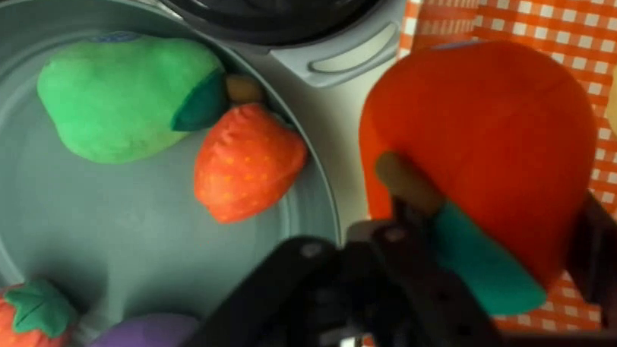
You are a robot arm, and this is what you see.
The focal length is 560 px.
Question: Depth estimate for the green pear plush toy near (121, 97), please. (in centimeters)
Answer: About 25.6 centimeters.

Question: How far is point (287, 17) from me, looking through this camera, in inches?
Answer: About 8.0 inches.

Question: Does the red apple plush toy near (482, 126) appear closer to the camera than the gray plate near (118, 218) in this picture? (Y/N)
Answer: Y.

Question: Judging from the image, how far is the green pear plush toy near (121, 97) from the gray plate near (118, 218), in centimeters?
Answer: About 11.0 centimeters.

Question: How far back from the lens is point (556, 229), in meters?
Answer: About 0.132 meters.

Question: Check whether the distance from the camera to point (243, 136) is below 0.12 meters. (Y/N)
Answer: N.

